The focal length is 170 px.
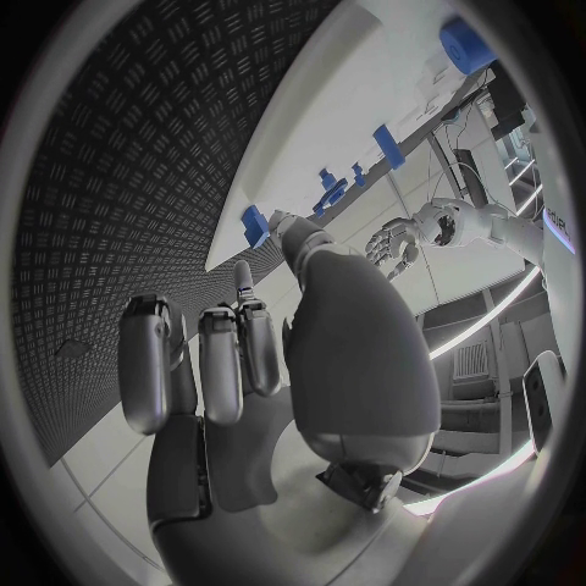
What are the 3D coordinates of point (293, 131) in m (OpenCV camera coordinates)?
(0.003, -0.068, 0.071)

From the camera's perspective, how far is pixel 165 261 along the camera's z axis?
11.5 cm

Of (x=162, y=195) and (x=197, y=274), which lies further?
(x=197, y=274)

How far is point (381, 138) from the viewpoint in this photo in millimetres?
116

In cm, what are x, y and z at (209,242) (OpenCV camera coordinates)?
(-7.8, -4.0, 15.1)

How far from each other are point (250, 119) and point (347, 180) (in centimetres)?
27.0

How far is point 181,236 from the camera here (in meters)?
0.108

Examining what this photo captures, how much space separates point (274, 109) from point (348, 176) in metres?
0.242

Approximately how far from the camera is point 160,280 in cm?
12.7

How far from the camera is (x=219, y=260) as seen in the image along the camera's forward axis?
19.5 cm

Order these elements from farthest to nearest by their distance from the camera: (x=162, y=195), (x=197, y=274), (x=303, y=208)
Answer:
1. (x=303, y=208)
2. (x=197, y=274)
3. (x=162, y=195)

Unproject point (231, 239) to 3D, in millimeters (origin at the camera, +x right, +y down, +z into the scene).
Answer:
(-62, -46, 172)

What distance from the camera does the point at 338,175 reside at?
20.2 centimetres

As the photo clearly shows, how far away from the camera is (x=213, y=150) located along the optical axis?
7.1cm

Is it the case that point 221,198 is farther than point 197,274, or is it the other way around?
point 197,274

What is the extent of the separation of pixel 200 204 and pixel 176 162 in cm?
4.0

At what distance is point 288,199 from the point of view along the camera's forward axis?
0.543 feet

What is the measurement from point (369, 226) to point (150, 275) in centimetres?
165.5

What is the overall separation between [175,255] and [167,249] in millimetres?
15

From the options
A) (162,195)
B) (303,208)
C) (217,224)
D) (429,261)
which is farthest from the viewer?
(429,261)

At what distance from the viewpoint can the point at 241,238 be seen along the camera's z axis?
0.623 ft
